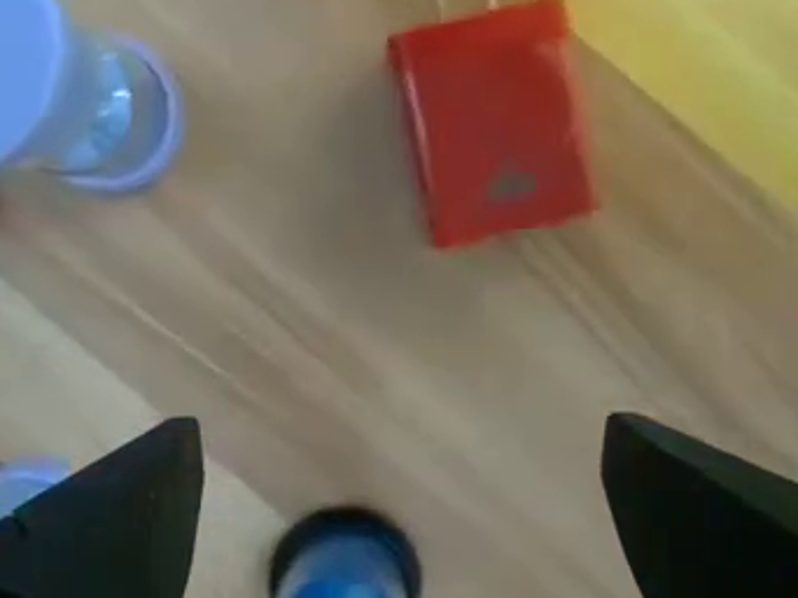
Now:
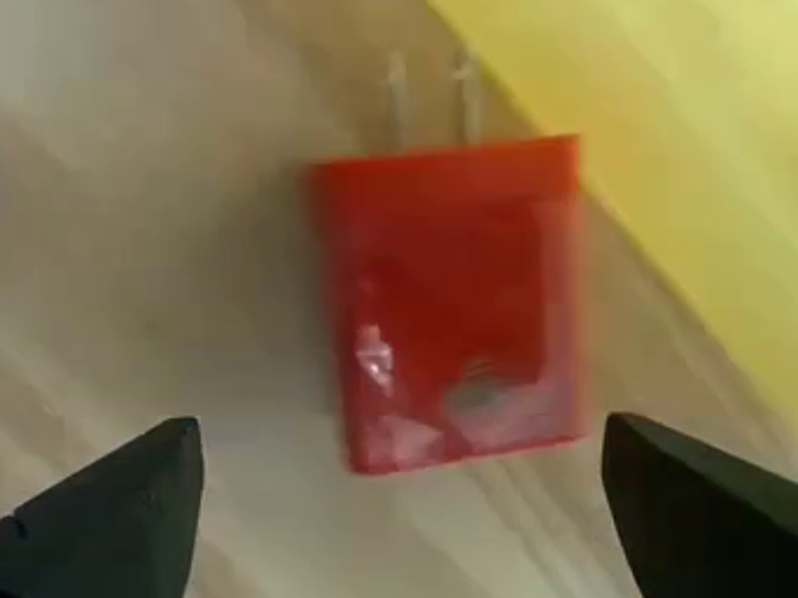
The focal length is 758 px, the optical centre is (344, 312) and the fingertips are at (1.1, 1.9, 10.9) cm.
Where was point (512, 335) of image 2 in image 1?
[532, 140]
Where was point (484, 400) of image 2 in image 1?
[518, 191]
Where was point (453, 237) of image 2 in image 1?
[480, 72]
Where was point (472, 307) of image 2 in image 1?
[500, 123]
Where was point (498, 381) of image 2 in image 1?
[526, 176]
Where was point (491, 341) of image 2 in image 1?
[517, 146]
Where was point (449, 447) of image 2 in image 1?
[499, 225]
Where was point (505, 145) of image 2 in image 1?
[510, 8]
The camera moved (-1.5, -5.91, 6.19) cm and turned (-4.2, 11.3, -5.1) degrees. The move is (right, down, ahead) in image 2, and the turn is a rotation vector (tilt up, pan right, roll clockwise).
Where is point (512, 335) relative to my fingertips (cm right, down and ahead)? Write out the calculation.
Match in image 1: (532, 140)
Lens distortion: small
Corrected for the turn = (532, 140) rotated by (4.2, -11.3, 5.1) degrees = (398, 97)
Disparity in y = 97 - 335 = -238 px
Pixels from centre = 97 - 312 = -215 px
Depth = (focal length · move down - pixels from centre · move ahead) / disparity = (758 · (-5.91) - (-215) · 6.19) / (-238) = (-4479.78 - (-1330.85)) / (-238) = -3148.93 / (-238) = 13.2 cm
Right of the camera = (x - centre x) · depth / focal length = (512 - 344) · 13.2 / 758 = 2.9 cm
Down from the camera = (y - centre y) · depth / focal length = (335 - 312) · 13.2 / 758 = 0.4 cm
From the fingertips = (right, down, depth) - fingertips = (2.9, 0.4, 13.2) - (1.1, 1.9, 10.9) = (1.8, -1.5, 2.3) cm
Is that point where the fingertips would close? no
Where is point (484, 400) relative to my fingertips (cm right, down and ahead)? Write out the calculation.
Match in image 1: (518, 191)
Lens distortion: small
Corrected for the turn = (518, 191) rotated by (4.2, -11.3, 5.1) degrees = (379, 146)
Disparity in y = 146 - 400 = -254 px
Pixels from centre = 146 - 312 = -166 px
Depth = (focal length · move down - pixels from centre · move ahead) / disparity = (758 · (-5.91) - (-166) · 6.19) / (-254) = (-4479.78 - (-1027.54)) / (-254) = -3452.24 / (-254) = 13.6 cm
Right of the camera = (x - centre x) · depth / focal length = (484 - 344) · 13.6 / 758 = 2.5 cm
Down from the camera = (y - centre y) · depth / focal length = (400 - 312) · 13.6 / 758 = 1.6 cm
From the fingertips = (right, down, depth) - fingertips = (2.5, 1.6, 13.6) - (1.1, 1.9, 10.9) = (1.4, -0.3, 2.7) cm
Is that point where the fingertips would close? no
